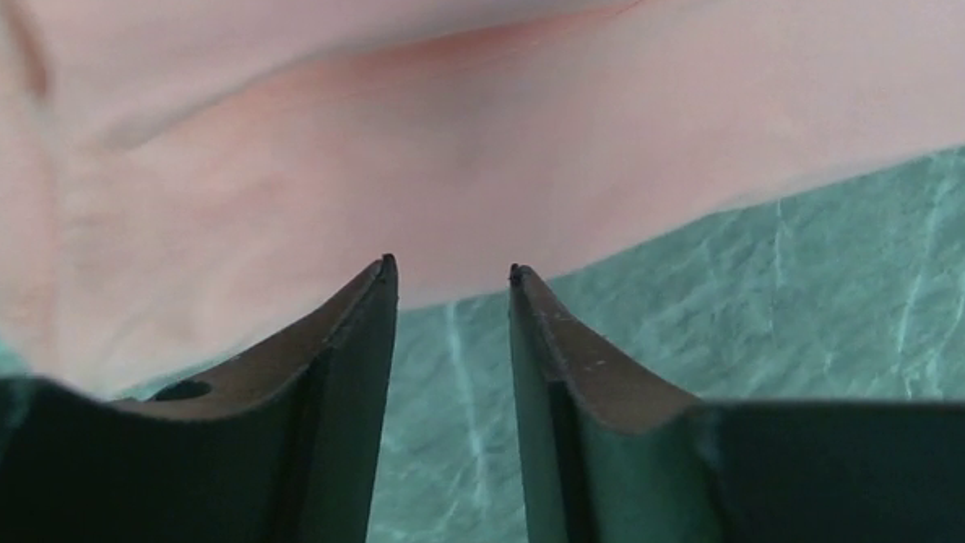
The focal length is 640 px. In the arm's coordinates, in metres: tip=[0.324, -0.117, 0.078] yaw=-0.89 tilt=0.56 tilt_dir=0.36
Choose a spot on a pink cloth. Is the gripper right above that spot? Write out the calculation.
Pink cloth: pixel (278, 46)
Spot straight below the gripper: (421, 182)
Offset right in the image ≈ -0.042 m
Offset up in the image ≈ 0.045 m
Image right, in the arm's axes = (cos(yaw), sin(yaw)) = (cos(-0.89), sin(-0.89)) = (0.629, -0.777)
Image up, in the arm's axes = (-sin(yaw), cos(yaw)) = (0.777, 0.629)
Move = offset right · image right + offset up · image up = -0.042 · (0.629, -0.777) + 0.045 · (0.777, 0.629) = (0.009, 0.061) m
Goal = tip + move = (0.324, -0.117) + (0.009, 0.061) = (0.333, -0.056) m
Length of the move = √(0.009² + 0.061²) = 0.062 m
Lined up (within 0.02 m)? 0.062 ≥ 0.02, so no
